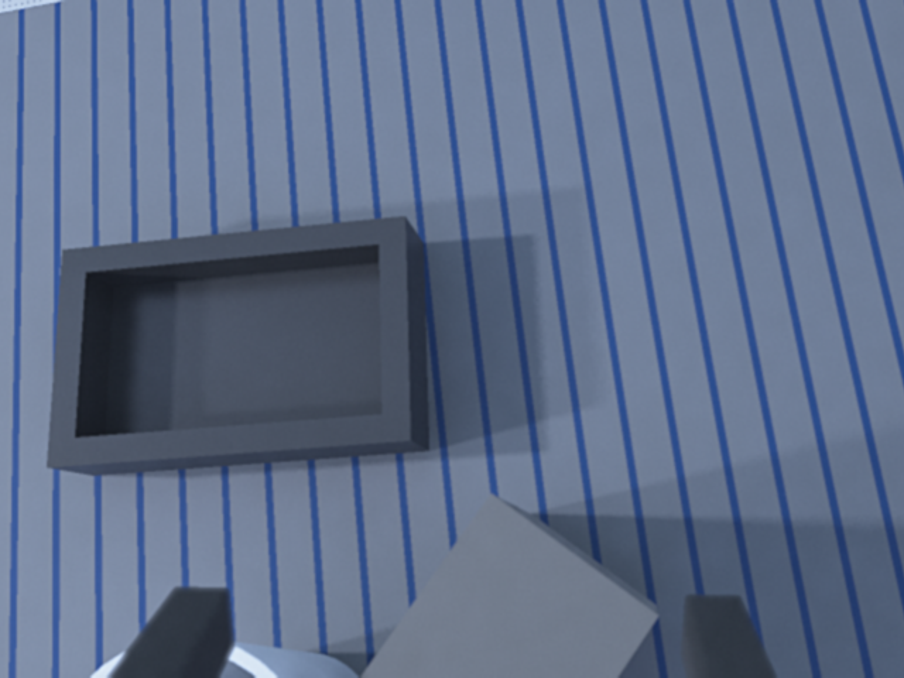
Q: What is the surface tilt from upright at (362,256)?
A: 1°.
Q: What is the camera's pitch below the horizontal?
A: 72°.
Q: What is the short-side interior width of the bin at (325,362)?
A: 2in.
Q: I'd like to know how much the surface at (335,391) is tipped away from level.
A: 0°.
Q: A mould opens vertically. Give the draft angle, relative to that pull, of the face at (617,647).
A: 90°.
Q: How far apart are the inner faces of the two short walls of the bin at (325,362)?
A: 4in.
